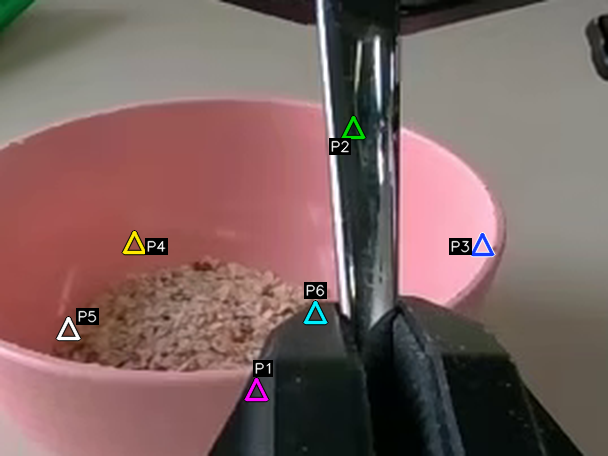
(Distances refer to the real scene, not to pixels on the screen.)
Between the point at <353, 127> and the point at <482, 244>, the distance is 10 cm.
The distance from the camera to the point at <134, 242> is 26 cm.
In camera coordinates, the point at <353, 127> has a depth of 10 cm.
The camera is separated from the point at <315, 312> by 9 cm.
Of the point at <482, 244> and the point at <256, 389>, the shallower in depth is the point at <256, 389>.
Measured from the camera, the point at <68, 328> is 25 cm away.
